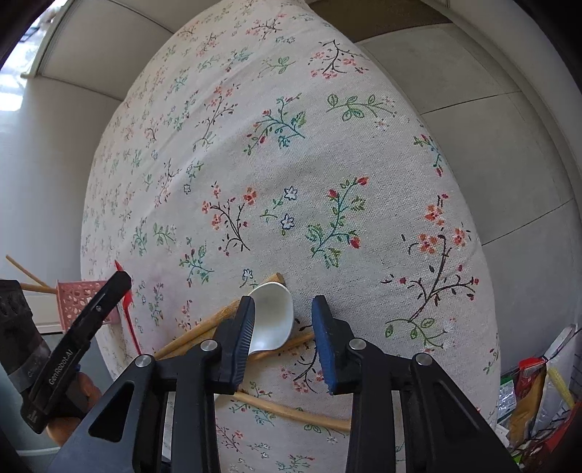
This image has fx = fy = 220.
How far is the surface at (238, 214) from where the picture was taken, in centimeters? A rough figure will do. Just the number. 15
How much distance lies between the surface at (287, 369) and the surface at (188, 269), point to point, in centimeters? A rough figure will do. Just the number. 11
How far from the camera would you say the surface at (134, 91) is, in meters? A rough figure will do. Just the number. 0.30
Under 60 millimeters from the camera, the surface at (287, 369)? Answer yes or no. no
